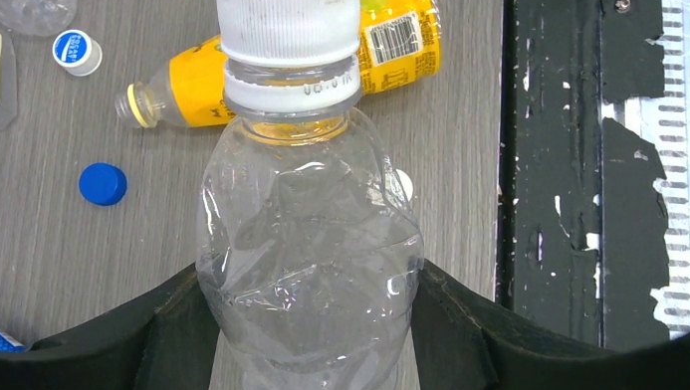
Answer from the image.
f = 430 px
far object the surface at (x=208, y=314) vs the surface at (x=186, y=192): The surface at (x=186, y=192).
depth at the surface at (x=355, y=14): 8.9 cm.
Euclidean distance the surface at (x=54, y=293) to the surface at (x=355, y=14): 30.9 cm.
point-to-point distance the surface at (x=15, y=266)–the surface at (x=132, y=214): 9.3 cm.
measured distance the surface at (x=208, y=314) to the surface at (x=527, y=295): 24.4 cm.
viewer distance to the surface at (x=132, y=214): 30.1 cm.
